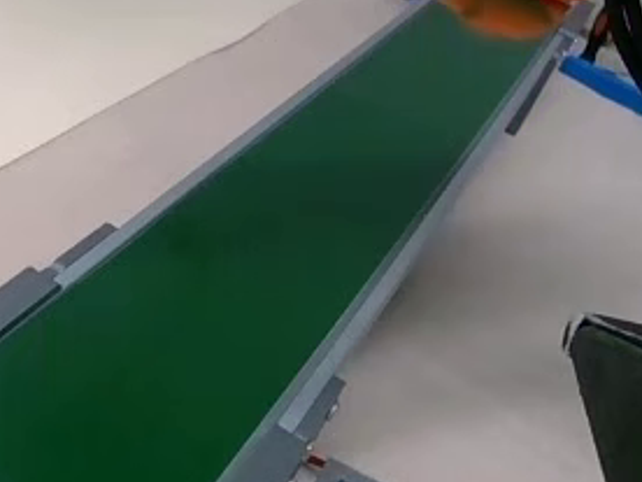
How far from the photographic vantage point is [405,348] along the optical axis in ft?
1.408

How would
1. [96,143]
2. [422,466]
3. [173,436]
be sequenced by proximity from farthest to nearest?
[96,143], [422,466], [173,436]

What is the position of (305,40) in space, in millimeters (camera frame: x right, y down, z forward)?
(-13, -148, 694)

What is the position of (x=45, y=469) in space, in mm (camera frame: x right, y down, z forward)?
(-74, 62, 237)

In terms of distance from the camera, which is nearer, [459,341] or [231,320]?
[231,320]

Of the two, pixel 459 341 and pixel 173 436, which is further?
pixel 459 341

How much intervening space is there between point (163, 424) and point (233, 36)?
1.433 ft

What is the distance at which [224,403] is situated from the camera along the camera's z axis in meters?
0.281

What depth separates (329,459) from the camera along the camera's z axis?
32.5cm

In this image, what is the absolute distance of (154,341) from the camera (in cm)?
29.1

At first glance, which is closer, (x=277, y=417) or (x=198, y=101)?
(x=277, y=417)

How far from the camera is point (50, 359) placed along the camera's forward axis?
26.8cm

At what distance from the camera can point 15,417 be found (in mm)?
247

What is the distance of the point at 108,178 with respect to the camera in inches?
18.13

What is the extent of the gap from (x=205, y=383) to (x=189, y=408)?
0.044ft

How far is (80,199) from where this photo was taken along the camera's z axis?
0.437 m

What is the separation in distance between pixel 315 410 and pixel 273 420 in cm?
1.7

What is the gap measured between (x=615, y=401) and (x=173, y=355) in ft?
0.676

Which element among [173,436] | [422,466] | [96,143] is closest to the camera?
[173,436]

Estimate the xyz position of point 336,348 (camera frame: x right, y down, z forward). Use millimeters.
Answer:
(5, 37, 321)

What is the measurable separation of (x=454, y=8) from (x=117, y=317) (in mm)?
442

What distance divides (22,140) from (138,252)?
17.1cm

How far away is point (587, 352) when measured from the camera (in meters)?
0.107
